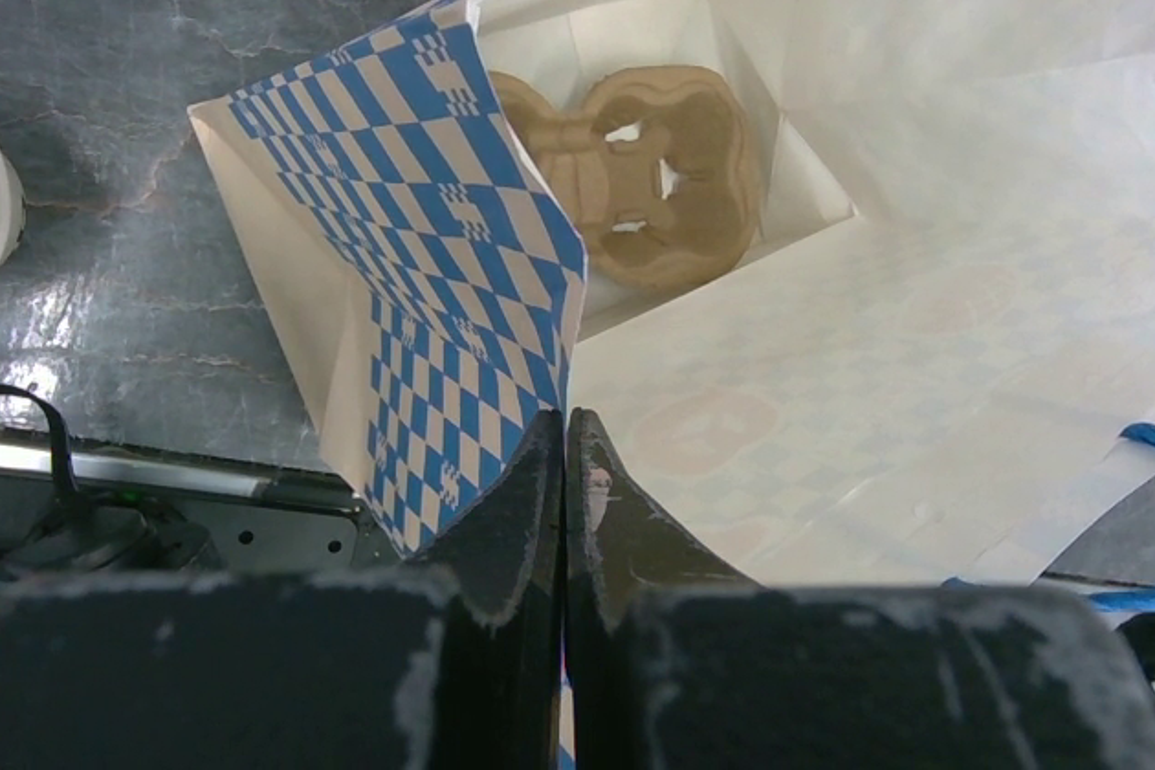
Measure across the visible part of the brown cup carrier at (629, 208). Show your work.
Real span ≈ 10.1 cm
Edges: (624, 70), (633, 284)
Span in the image = √((633 - 624)² + (284 - 70)²) = 214 px
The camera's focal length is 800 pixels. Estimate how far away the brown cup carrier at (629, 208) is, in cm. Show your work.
Depth = focal length × real span / span in the image = 800 × 10.1 / 214 = 37.8 cm
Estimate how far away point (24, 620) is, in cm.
3.2
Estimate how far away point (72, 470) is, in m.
0.310
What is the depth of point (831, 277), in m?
0.395
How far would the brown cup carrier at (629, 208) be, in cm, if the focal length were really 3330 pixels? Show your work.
Depth = focal length × real span / span in the image = 3330 × 10.1 / 214 = 157.2 cm
